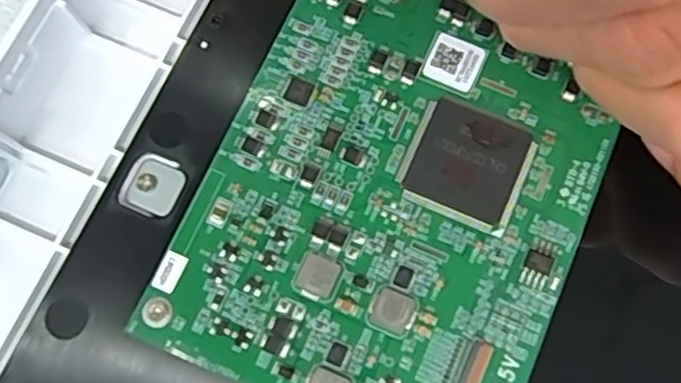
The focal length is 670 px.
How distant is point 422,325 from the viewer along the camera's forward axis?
0.398 feet

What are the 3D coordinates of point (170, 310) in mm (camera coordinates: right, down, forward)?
(-31, 22, 124)

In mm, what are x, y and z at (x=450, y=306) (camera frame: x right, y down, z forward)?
(20, 21, 122)

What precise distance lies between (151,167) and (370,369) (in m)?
0.060

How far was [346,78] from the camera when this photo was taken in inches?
5.30

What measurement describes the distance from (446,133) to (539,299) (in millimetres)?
36

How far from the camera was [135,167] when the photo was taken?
0.138m

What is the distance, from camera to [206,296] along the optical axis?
12.4 cm

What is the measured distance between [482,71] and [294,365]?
67 millimetres

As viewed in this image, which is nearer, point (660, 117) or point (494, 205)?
point (660, 117)

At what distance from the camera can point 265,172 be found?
0.130 metres

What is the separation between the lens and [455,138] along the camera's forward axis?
12.9 cm

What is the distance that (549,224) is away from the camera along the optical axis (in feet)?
0.411

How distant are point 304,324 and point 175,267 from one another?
0.026 meters

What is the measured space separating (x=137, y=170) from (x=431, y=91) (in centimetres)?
6.1

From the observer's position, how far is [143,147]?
5.44 inches

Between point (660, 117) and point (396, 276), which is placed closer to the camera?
point (660, 117)

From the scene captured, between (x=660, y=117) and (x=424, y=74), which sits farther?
(x=424, y=74)

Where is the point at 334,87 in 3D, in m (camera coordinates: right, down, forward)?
(-0.001, -0.021, 0.134)

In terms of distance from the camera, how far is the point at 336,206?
0.419 feet
